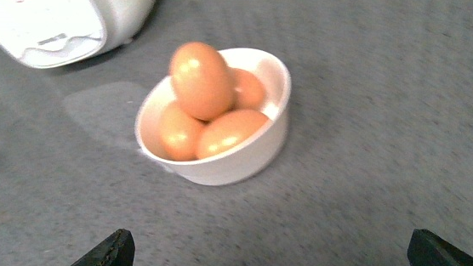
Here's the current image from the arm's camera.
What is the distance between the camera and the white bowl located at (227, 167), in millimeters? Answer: Estimated at 222mm.
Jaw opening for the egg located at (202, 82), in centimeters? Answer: Just about 4.1cm.
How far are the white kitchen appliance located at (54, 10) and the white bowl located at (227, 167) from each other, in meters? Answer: 0.314m or so.
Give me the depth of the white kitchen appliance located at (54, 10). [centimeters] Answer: The white kitchen appliance located at (54, 10) sits about 38.4cm away.
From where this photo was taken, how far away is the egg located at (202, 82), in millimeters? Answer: Approximately 221mm.
